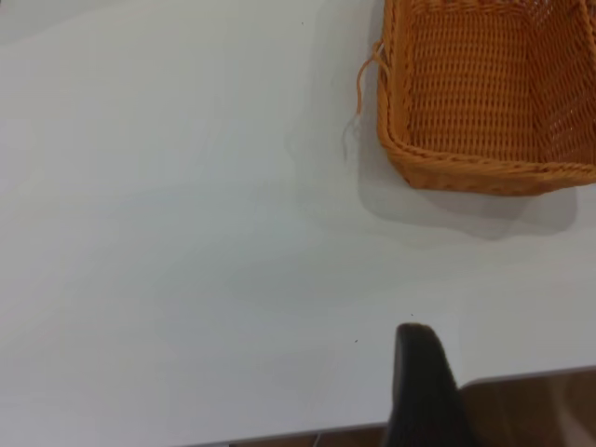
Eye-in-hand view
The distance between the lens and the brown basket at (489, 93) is sixty centimetres.
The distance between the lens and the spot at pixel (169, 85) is sixty-two centimetres.
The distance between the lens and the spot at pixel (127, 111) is sixty centimetres.
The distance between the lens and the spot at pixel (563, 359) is forty-eight centimetres.
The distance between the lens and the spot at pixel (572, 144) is fifty-three centimetres.
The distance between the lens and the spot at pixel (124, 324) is fifty centimetres.
